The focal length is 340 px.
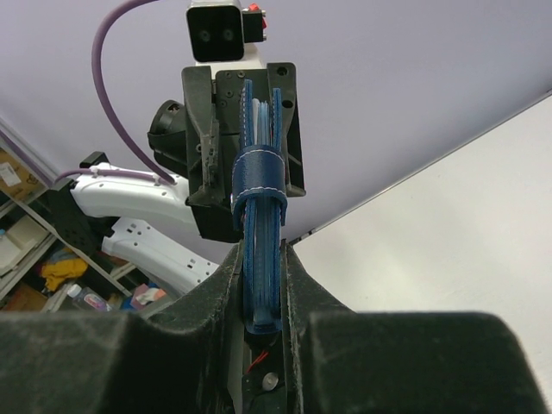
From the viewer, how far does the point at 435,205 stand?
2.061 feet

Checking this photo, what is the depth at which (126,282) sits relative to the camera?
8.432ft

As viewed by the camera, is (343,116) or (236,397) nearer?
(236,397)

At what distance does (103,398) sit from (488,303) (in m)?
0.511

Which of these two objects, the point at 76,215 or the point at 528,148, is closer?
the point at 76,215

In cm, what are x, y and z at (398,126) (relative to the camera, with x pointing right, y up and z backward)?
(26.4, 18.2, -74.4)

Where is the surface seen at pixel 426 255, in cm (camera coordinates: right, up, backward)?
(24.3, -7.7, -55.3)

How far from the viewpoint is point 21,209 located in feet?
7.410

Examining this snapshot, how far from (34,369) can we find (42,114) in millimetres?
787

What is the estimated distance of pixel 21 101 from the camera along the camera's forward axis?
2.097ft

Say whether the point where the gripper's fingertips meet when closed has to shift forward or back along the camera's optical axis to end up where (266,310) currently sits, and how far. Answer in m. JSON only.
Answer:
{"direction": "back", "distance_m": 0.035}

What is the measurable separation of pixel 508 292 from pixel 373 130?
42.9 cm

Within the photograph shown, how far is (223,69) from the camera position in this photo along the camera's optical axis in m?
0.275

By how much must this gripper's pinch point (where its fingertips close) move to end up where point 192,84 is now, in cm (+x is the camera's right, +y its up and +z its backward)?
(-5.6, 10.9, -9.4)

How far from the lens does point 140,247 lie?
0.501 m

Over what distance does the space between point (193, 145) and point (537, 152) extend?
614mm

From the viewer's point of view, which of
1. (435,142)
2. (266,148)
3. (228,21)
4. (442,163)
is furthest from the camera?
(435,142)

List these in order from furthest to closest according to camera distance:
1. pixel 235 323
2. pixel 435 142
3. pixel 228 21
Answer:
pixel 435 142, pixel 228 21, pixel 235 323

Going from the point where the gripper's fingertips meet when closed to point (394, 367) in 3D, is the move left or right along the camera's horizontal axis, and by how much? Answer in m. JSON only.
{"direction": "right", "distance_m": 0.017}

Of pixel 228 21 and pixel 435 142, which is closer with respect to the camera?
pixel 228 21

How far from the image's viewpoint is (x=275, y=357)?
56.5 centimetres

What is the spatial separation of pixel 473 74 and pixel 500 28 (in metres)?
0.092

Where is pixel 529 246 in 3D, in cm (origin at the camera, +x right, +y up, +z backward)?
(34.8, -5.2, -46.4)

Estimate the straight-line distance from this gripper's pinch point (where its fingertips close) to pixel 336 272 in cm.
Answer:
52.0

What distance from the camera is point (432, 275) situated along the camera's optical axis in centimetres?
51.8

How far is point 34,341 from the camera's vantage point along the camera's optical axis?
1.28 inches

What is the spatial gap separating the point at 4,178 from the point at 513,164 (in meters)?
2.546
